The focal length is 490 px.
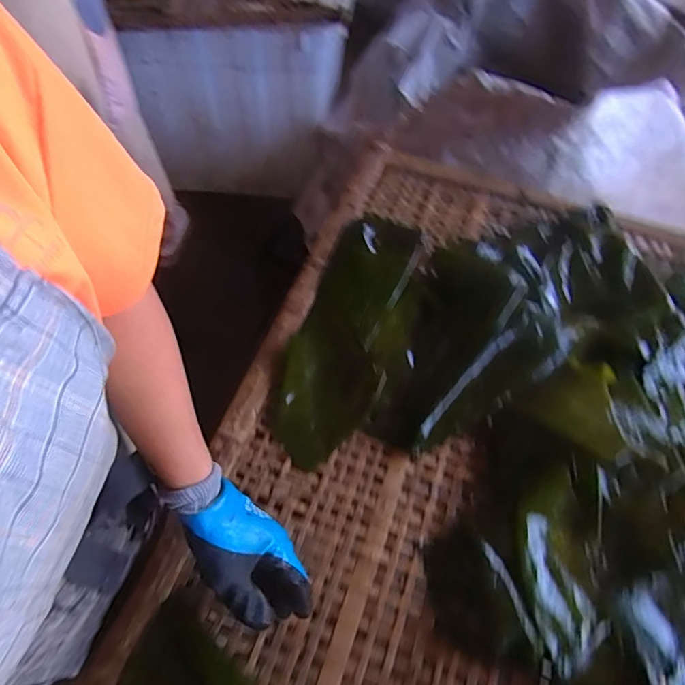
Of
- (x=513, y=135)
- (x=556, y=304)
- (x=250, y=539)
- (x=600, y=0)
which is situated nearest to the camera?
(x=250, y=539)

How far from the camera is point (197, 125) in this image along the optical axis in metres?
1.404

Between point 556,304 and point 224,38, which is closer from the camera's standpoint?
point 556,304

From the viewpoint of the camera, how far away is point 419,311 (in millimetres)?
701

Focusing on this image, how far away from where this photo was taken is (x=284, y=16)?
113.1 cm

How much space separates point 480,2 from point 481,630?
1626 millimetres

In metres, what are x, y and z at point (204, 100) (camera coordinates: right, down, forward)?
(-0.374, -0.657, 1.334)

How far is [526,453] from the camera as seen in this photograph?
58.0 centimetres

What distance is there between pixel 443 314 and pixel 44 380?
54.0 centimetres

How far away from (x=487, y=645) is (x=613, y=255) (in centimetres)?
55.4

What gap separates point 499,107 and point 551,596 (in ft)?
2.703

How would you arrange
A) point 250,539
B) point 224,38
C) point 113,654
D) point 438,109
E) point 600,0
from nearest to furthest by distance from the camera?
point 250,539
point 113,654
point 438,109
point 224,38
point 600,0

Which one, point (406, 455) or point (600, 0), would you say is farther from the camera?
point (600, 0)

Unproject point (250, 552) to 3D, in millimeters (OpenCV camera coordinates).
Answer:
(-80, 184, 430)

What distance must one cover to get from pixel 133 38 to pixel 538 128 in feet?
3.175

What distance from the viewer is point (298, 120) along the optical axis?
1374 mm

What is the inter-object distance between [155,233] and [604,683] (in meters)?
0.576

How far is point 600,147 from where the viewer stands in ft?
2.835

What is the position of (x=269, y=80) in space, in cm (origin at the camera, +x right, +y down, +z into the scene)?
(-19.0, -68.0, 127.6)

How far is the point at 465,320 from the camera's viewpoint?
66.3 centimetres

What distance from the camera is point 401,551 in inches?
21.58

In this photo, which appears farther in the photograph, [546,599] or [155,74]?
[155,74]

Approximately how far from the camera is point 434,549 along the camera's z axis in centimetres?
55.0
